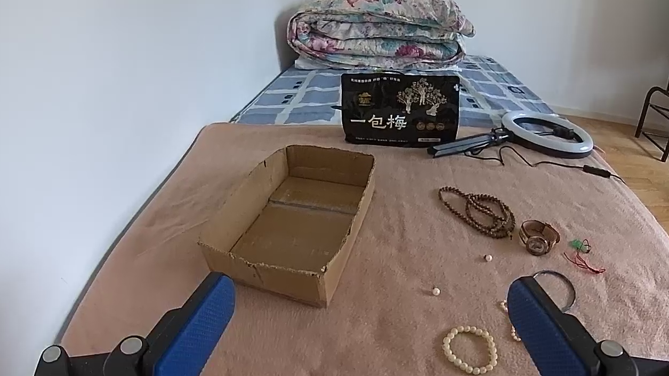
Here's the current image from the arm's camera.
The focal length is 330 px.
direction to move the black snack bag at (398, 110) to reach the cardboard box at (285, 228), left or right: left
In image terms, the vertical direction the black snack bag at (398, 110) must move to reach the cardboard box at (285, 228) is down.
